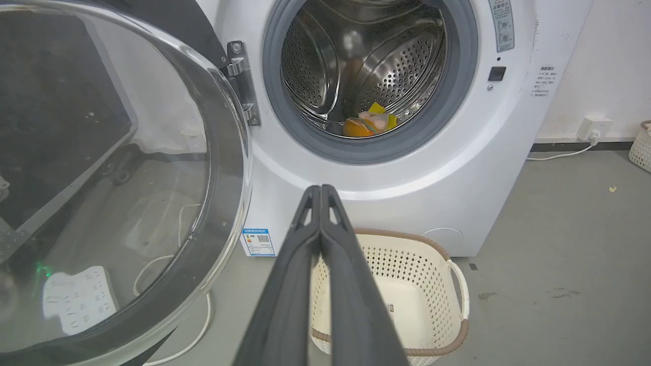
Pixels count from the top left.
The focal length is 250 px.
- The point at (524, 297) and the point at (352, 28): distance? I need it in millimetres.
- approx. 823 mm
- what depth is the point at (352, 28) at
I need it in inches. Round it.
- approx. 27 in
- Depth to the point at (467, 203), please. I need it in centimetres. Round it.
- approx. 53 cm
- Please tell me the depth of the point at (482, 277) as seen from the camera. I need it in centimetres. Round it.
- approx. 62 cm
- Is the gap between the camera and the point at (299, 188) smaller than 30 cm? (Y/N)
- N
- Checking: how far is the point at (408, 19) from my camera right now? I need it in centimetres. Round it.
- approx. 64 cm
